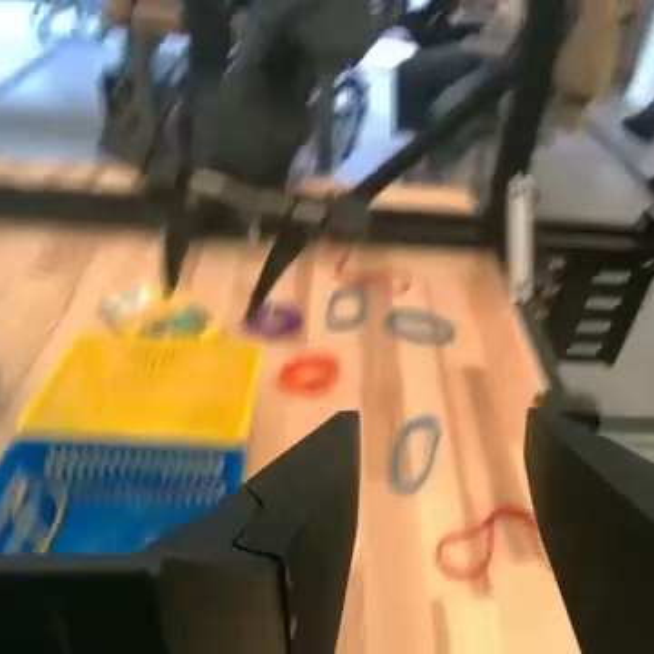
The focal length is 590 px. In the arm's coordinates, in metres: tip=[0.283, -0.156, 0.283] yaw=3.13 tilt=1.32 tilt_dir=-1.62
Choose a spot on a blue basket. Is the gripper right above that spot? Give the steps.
Blue basket: pixel (79, 498)
Where the gripper would land: below the picture
Gap right in the picture ≈ -0.203 m
Gap up in the picture ≈ 0.196 m
Picture right, in the arm's axes = (cos(yaw), sin(yaw)) = (cos(3.13), sin(3.13)) = (-1.000, 0.012)
Picture up, in the arm's axes = (-sin(yaw), cos(yaw)) = (-0.012, -1.000)
Move = gap right × picture right + gap up × picture up = -0.203 × (-1.000, 0.012) + 0.196 × (-0.012, -1.000) = (0.201, -0.198) m
Target = tip + move = (0.283, -0.156) + (0.201, -0.198) = (0.484, -0.354) m
Distance to move = √(0.201² + (-0.198)²) = 0.282 m
Lined up (within 0.02 m)? 0.282 ≥ 0.02, so no
